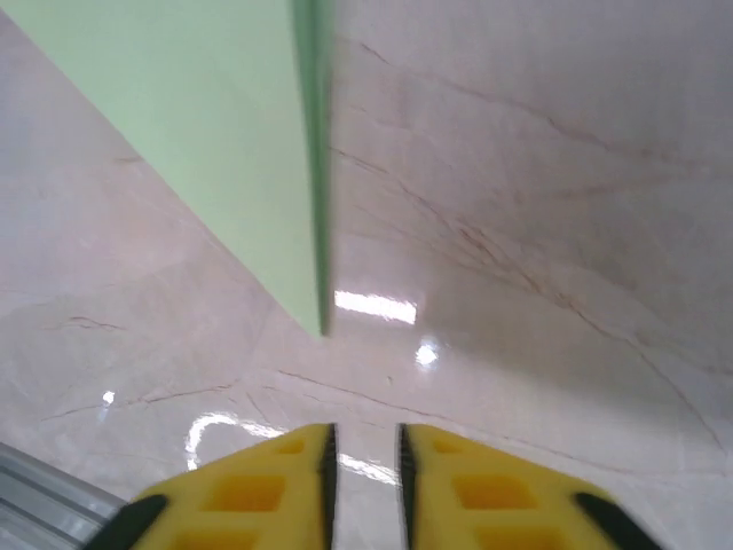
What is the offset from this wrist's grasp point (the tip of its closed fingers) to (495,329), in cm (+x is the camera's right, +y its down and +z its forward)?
(3.1, -2.2, 1.5)

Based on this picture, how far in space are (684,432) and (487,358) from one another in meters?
0.044

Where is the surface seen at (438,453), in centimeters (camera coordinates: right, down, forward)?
(1.3, 3.0, 7.6)

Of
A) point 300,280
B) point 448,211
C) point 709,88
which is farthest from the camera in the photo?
point 300,280

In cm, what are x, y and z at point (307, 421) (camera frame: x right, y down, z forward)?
(-1.7, 4.6, 14.3)

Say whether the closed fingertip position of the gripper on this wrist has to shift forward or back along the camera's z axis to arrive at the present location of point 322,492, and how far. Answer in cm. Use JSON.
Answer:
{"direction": "back", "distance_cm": 2.2}

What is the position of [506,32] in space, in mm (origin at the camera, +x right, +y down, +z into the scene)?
(29, -48, 88)

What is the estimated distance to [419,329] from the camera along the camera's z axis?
0.382ft

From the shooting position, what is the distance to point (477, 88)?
3.66 inches

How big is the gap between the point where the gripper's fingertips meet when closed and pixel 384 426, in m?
0.040

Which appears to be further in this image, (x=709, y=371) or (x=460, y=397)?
(x=460, y=397)

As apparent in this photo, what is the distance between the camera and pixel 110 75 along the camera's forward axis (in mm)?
133

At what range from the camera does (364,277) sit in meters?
0.118

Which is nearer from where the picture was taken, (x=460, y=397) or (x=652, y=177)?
(x=652, y=177)

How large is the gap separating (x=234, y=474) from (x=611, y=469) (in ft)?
0.292

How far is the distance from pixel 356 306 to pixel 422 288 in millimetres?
20

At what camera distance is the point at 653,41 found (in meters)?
0.079

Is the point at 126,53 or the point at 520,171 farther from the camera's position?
the point at 126,53

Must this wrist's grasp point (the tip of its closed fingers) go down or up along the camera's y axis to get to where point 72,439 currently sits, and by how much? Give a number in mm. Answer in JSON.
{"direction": "down", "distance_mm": 42}

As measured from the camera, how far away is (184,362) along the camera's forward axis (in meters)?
0.159

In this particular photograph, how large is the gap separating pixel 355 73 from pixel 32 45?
0.114m

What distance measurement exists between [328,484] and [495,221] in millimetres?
64

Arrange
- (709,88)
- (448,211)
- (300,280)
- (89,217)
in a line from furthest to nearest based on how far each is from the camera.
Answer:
(89,217)
(300,280)
(448,211)
(709,88)

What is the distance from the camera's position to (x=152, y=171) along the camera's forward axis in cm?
13.8

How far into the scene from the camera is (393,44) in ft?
0.318

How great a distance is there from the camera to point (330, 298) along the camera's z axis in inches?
4.91

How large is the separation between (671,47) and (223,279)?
0.122m
